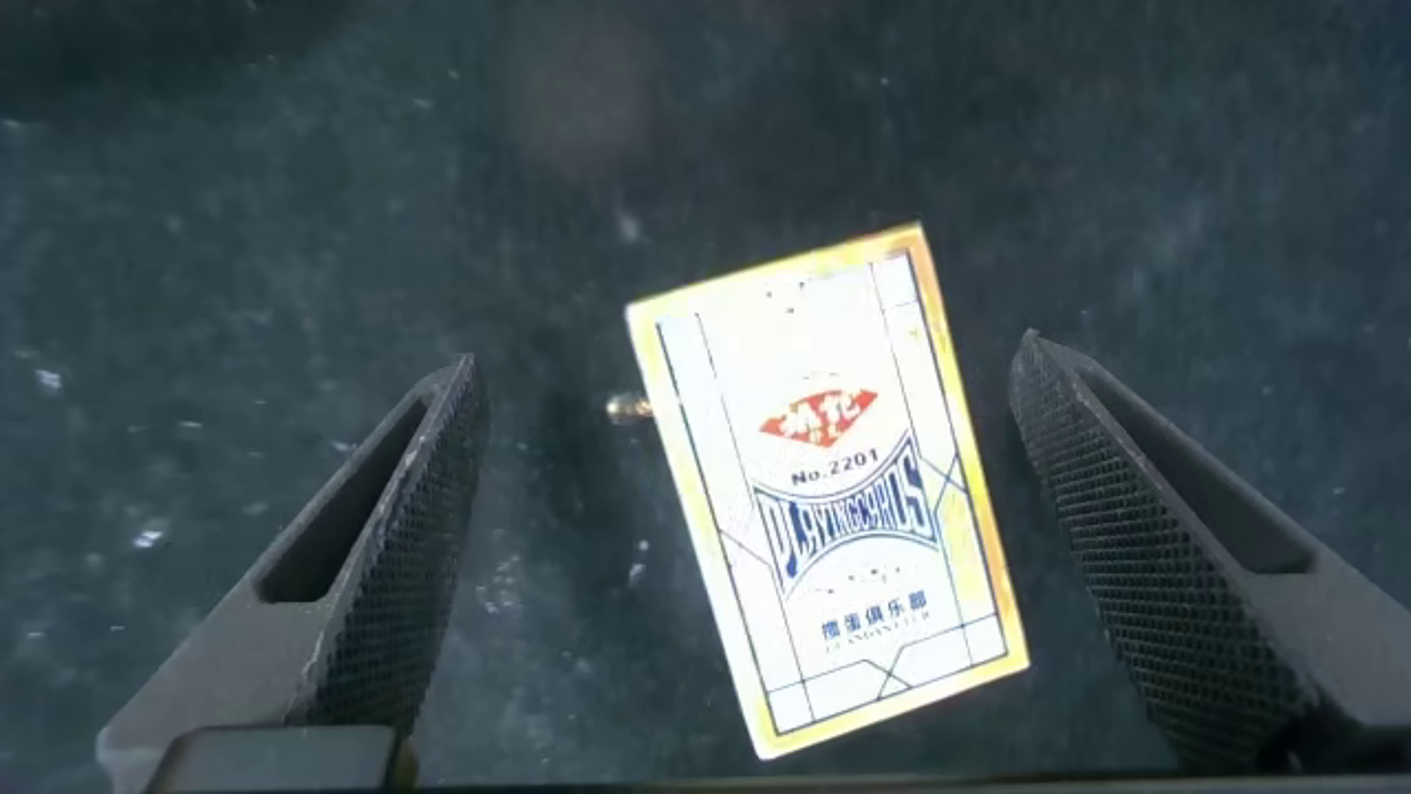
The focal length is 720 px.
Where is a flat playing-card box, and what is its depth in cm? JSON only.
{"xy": [832, 479], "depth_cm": 14.1}
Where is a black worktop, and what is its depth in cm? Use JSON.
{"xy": [267, 199], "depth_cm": 14.1}
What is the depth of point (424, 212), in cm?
14.5
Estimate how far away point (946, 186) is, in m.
0.158
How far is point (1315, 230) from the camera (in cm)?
16.9
